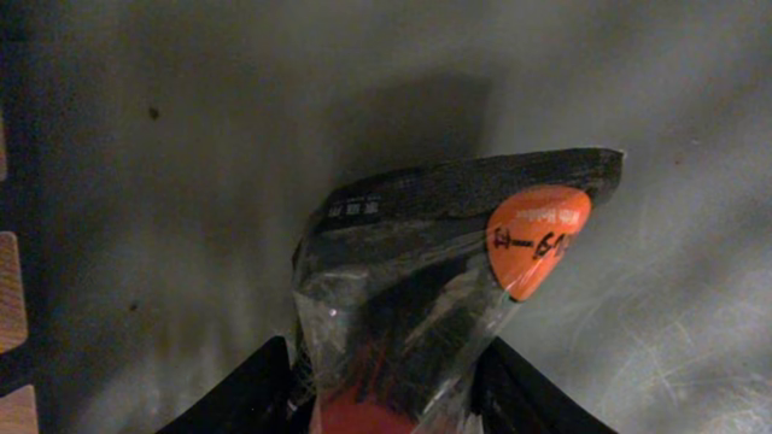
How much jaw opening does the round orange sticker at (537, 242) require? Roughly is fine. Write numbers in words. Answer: Two centimetres
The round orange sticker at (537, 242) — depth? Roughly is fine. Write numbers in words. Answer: Six centimetres
